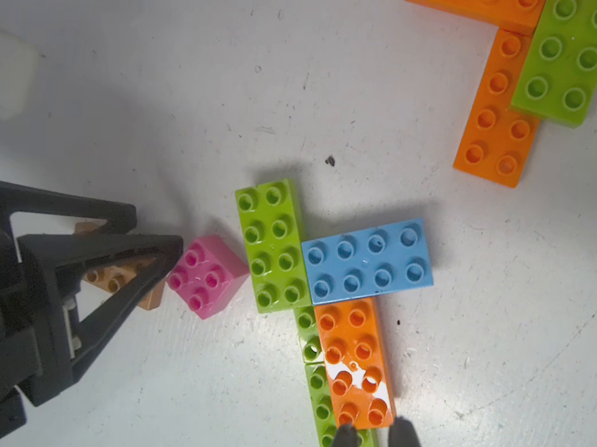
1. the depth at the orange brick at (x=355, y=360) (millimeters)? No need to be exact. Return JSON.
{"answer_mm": 196}
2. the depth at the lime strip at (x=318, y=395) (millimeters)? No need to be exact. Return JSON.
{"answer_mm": 209}
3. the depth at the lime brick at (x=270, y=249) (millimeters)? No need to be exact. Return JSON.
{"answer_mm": 203}
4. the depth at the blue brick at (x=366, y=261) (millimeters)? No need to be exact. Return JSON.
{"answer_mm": 190}
